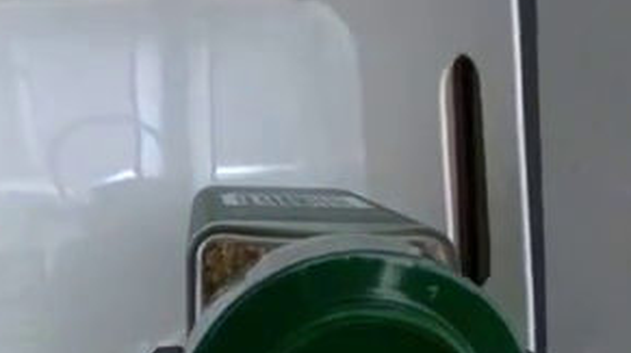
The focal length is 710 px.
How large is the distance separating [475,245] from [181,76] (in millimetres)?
102

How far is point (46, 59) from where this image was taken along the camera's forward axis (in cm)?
20.6

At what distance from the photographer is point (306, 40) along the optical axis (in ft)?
0.747

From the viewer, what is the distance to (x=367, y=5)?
9.03 inches

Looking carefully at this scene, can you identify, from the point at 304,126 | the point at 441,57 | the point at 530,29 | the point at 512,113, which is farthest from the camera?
the point at 530,29

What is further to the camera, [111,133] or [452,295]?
[111,133]

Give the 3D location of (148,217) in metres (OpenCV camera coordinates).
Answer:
(-0.051, 0.013, 0.211)

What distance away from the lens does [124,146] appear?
211 millimetres

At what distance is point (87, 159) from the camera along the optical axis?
0.682ft

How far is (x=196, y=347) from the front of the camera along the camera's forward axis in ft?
0.256

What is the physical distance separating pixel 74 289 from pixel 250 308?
0.145m

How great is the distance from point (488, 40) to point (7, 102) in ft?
0.441

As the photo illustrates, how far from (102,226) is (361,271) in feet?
0.481

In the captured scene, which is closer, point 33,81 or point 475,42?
point 475,42

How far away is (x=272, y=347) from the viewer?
7.7cm

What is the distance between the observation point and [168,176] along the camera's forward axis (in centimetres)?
21.4

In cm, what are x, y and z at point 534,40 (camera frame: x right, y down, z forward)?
(7.4, -4.6, 25.1)

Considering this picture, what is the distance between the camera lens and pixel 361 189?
0.749 feet

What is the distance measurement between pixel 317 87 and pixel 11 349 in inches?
4.86

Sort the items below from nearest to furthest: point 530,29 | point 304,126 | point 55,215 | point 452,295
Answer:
point 452,295
point 55,215
point 304,126
point 530,29

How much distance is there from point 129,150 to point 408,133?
83 millimetres

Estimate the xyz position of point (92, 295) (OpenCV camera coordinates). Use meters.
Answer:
(-0.068, 0.036, 0.206)

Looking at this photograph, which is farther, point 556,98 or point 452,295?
point 556,98
